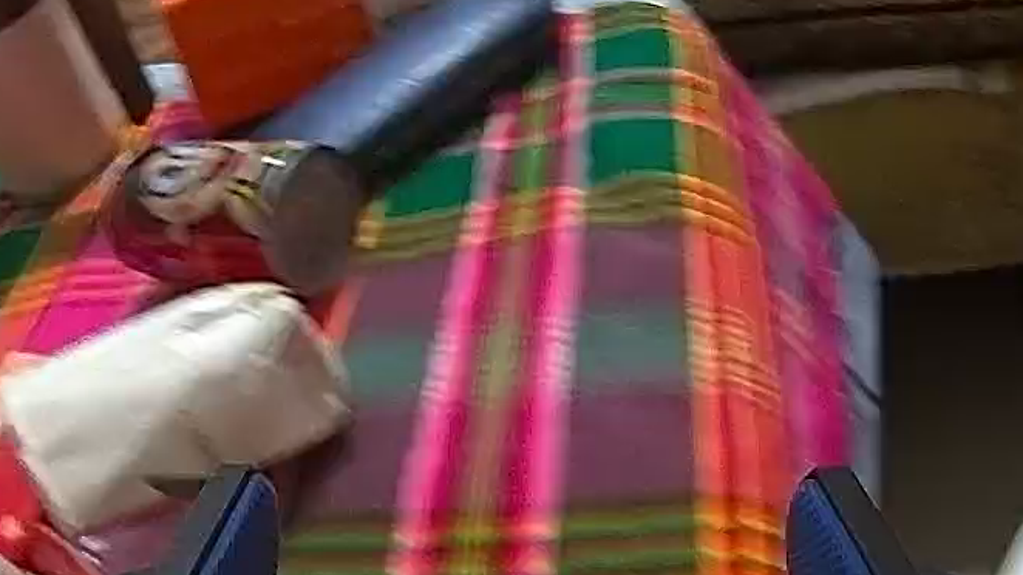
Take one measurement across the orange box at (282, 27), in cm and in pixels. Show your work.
Real size ≈ 8.3 cm
Edge pixels: (181, 61), (361, 1)
Apparent size = √((361 − 181)² + (61 − 1)²) = 190 px
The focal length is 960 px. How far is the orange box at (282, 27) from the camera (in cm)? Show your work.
Distance from the camera = focal length × real size ÷ apparent size = 960 × 8.3 ÷ 190 = 41.9 cm
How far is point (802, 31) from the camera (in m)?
0.564
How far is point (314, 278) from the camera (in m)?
0.307
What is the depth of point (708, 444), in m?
0.231
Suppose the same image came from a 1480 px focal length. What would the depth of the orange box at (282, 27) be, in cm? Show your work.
Distance from the camera = focal length × real size ÷ apparent size = 1480 × 8.3 ÷ 190 = 64.7 cm
